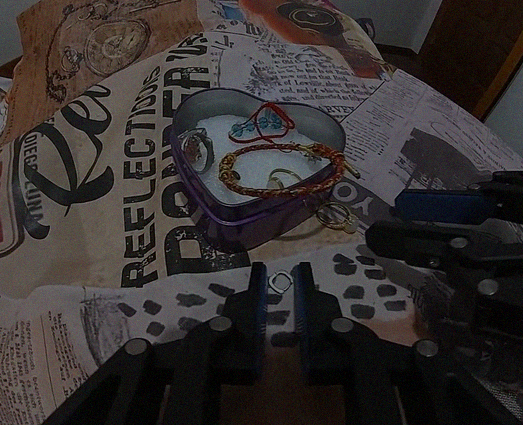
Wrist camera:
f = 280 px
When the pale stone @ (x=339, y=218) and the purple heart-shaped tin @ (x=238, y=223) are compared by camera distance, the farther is the pale stone.
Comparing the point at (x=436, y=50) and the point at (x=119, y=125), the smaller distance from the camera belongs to the point at (x=119, y=125).
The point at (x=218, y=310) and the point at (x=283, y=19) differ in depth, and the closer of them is the point at (x=218, y=310).
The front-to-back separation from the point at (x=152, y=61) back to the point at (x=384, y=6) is 1082 mm.
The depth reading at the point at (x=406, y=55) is 1740 mm.
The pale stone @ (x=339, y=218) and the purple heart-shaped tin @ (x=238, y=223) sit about 64 mm from each other.
